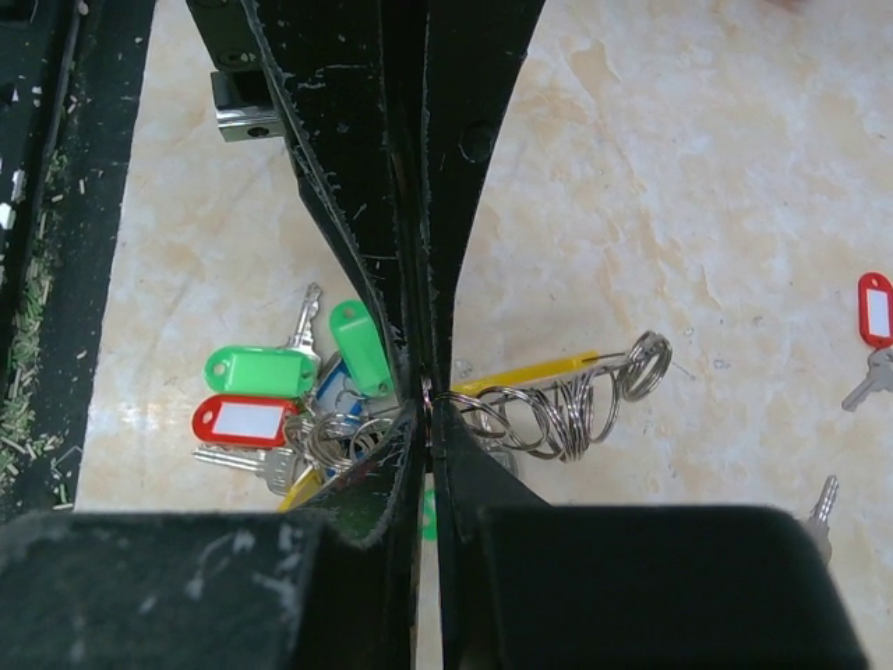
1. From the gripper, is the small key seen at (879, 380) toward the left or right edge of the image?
Right.
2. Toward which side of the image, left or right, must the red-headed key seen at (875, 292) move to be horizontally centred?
Left.
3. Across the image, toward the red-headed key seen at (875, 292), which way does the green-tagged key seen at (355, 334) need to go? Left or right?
Right.
